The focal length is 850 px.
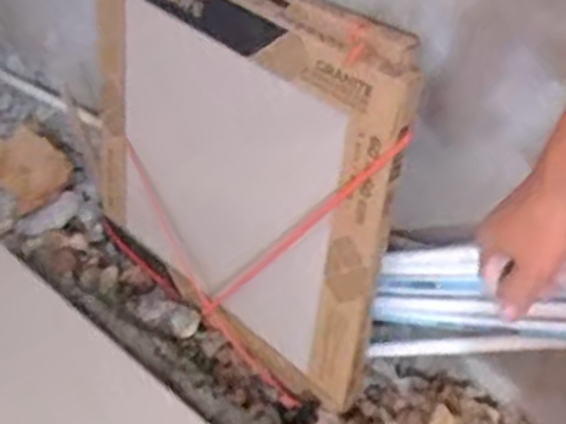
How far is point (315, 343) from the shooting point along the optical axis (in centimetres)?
128.2

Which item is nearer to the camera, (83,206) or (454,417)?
(454,417)

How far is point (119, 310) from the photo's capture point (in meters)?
1.480

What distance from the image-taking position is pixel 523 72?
3.232ft

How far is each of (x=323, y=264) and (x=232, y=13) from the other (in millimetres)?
366

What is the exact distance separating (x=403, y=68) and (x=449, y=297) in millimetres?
318

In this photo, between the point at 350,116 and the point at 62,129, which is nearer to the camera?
the point at 350,116

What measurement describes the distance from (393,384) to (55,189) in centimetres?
76.5

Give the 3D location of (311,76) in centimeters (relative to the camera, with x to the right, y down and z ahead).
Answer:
(3.5, -16.8, 104.4)

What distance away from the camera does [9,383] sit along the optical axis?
4.398 feet

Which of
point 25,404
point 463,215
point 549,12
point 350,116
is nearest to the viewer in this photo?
point 549,12

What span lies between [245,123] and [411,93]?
28.9cm

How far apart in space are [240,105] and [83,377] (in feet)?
1.673

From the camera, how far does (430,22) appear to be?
99.9cm

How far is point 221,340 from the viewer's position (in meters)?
1.454

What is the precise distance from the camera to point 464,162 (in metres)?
1.122

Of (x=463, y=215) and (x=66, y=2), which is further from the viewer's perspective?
(x=66, y=2)

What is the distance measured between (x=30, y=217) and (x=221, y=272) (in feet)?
1.539

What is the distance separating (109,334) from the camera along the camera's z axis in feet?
4.645

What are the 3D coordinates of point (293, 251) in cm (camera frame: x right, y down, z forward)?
(1.4, 5.5, 117.9)

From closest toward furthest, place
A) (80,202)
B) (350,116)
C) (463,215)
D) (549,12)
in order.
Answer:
(549,12) → (350,116) → (463,215) → (80,202)

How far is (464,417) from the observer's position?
129.4 cm

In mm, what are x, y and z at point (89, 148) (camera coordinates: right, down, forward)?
(-402, -132, 1737)
